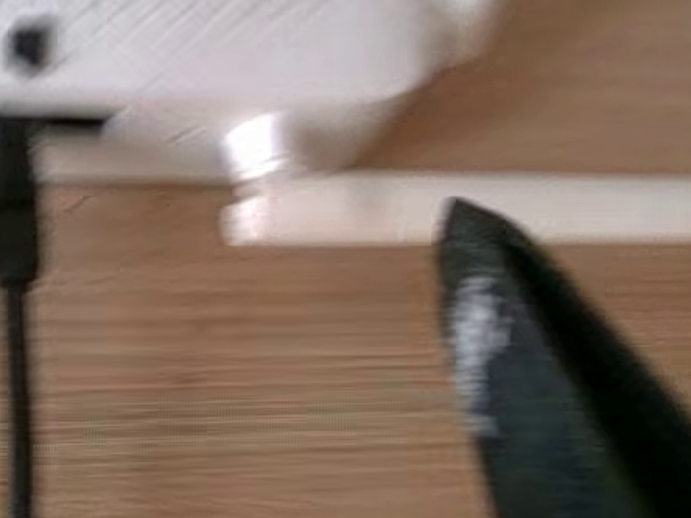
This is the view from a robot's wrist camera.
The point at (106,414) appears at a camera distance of 0.195 m.
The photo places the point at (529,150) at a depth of 0.259 m.
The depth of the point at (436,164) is 0.247 m.
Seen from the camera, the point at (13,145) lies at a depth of 0.181 m.
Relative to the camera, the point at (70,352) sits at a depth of 0.198 m.
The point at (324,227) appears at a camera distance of 0.206 m.
